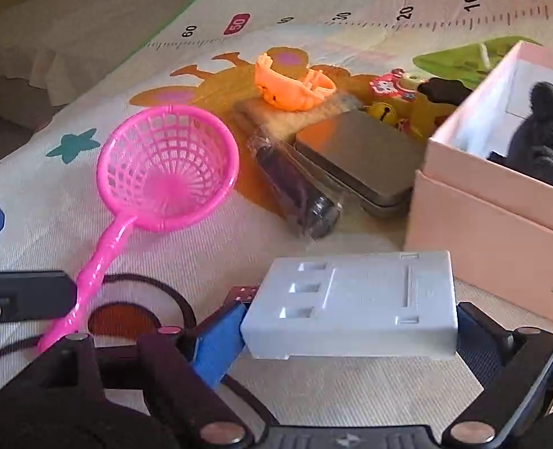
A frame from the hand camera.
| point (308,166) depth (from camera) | 238 mm |
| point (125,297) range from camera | 204 mm |
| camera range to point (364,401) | 157 mm |
